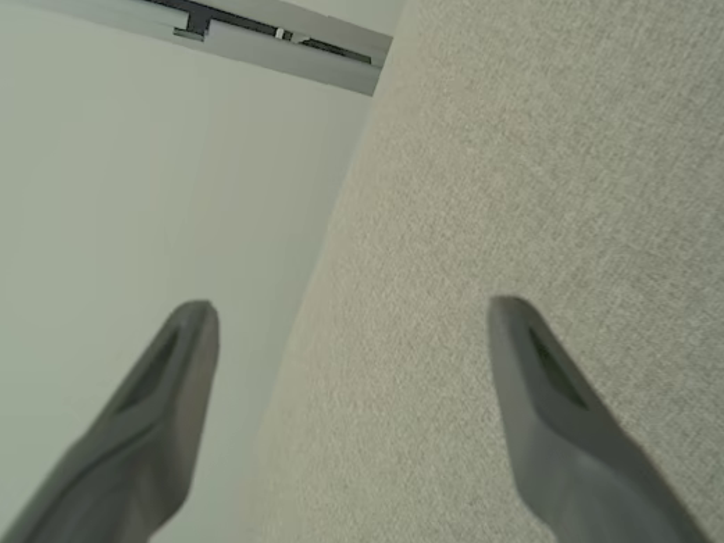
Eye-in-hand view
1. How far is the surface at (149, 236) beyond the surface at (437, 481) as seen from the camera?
Approximately 24.6 in.
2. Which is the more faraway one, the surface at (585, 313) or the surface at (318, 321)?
the surface at (318, 321)
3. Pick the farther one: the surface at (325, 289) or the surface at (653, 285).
I'd go with the surface at (325, 289).
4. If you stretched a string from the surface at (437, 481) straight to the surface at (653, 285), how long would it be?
Straight line: 5.1 in.
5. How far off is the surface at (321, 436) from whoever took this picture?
The depth is 16.4 in.
